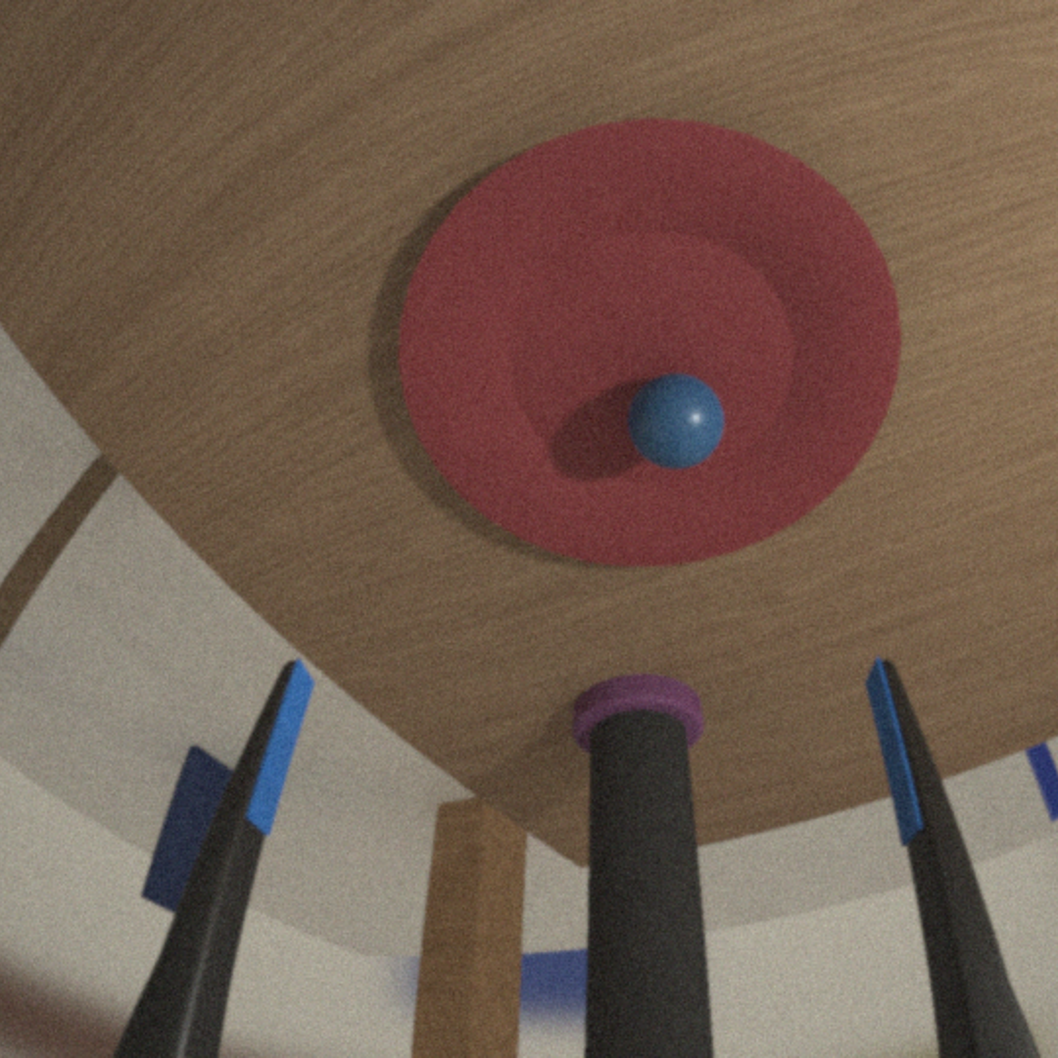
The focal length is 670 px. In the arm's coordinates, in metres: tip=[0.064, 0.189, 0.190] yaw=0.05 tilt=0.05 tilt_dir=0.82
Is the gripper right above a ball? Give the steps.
Ball: at (674, 422)
Going straight down, the gripper lands at: (587, 300)
Error right in the picture: about 0.032 m
Error up in the picture: about -0.036 m
Picture right, in the arm's axes = (cos(yaw), sin(yaw)) = (cos(0.05), sin(0.05)) = (0.999, 0.050)
Picture up, in the arm's axes = (-sin(yaw), cos(yaw)) = (-0.050, 0.999)
Move = error right * picture right + error up * picture up = 0.032 * (0.999, 0.050) + (-0.036) * (-0.050, 0.999) = (0.034, -0.034) m
Goal = tip + move = (0.064, 0.189) + (0.034, -0.034) = (0.098, 0.155) m
Distance to move = sqrt(0.034^2 + (-0.034)^2) = 0.048 m
Lined up (within 0.02 m)? 0.048 >= 0.02, so no
